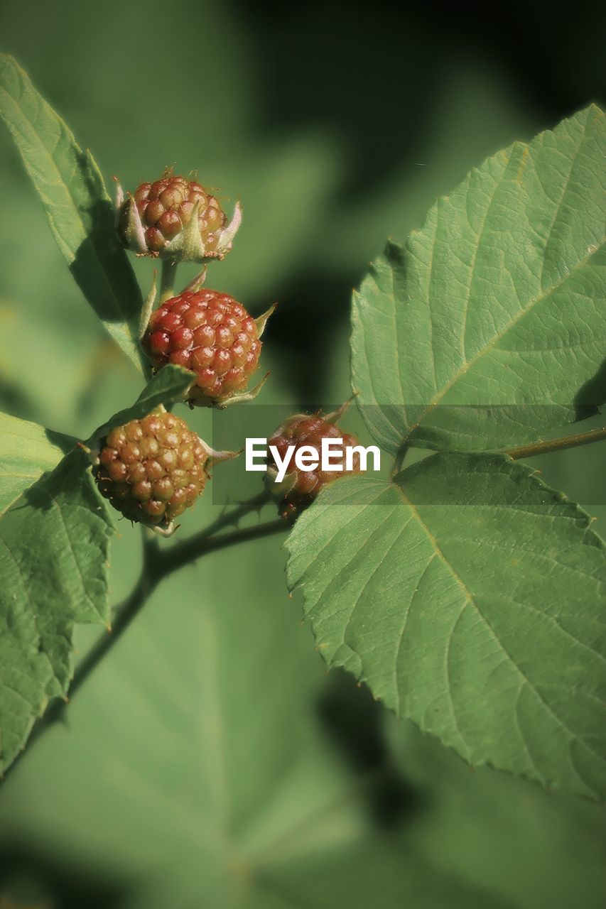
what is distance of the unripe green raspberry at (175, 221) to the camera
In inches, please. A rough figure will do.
It's about 7 inches away.
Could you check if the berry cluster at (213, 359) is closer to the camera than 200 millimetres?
Yes
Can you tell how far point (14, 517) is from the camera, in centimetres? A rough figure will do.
About 15 centimetres.
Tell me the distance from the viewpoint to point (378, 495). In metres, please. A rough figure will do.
Somewhere near 0.16 metres.
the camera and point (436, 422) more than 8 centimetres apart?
Yes
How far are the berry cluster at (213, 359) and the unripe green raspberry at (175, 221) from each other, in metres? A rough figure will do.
My estimate is 0.02 metres.
